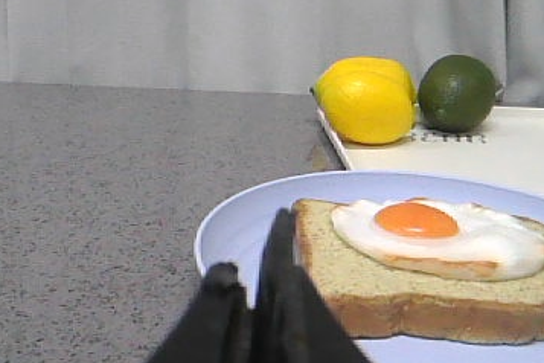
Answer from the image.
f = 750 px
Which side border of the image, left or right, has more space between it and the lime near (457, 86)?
left

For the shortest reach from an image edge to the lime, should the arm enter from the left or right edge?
right

